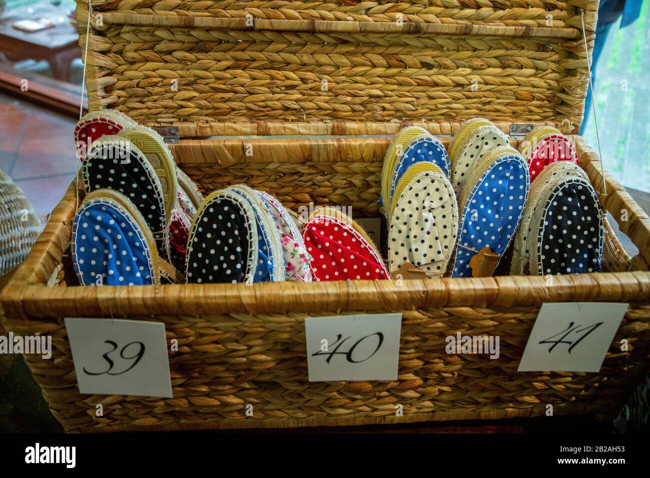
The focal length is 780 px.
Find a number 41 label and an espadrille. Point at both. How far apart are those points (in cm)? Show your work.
Number 41 label: at (571, 336), depth ≈ 87.1 cm
Espadrille: at (490, 212), depth ≈ 103.5 cm
Offset across the image ≈ 15.4 cm
Depth offset = 103.5 - 87.1 = 16.4 cm
Total distance = √(offset across the image² + depth offset²) = √(15.4² + 16.4²) = 22.5 cm
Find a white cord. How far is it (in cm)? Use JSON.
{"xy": [593, 103], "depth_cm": 111.8}
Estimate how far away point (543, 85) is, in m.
1.22
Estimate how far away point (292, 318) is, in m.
0.83
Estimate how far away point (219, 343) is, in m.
0.84
